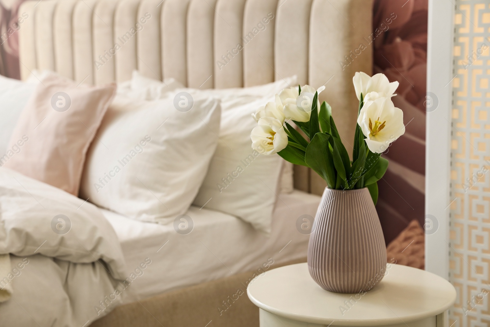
From the lens, the white pillow near (235, 151) is about seven feet away.
The camera depth at the white tulip near (381, 123) is five feet.
Measured across, the bouquet of white tulips near (327, 134) comes to one foot.
Seen from the camera, the bouquet of white tulips near (327, 134) lies at a depth of five feet.
